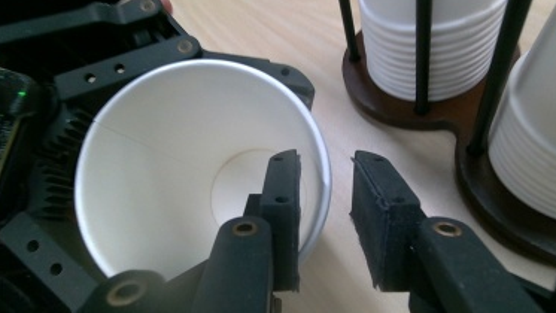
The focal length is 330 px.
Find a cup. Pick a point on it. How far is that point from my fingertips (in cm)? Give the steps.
Where the fingertips would meet: at (323, 176), depth ≈ 11.2 cm
Cup: at (190, 131), depth ≈ 12.9 cm
Ahead = object depth - fingertip depth = 12.9 - 11.2 = 1.7 cm
Right of the fingertips ≈ -5.2 cm
Down from the fingertips ≈ -1.7 cm
Total distance = √(ahead² + right² + down²) = √(1.7² + (-5.2)² + (-1.7)²) = 5.7 cm
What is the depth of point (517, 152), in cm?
13.4
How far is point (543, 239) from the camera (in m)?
0.139
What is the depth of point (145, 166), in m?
0.113
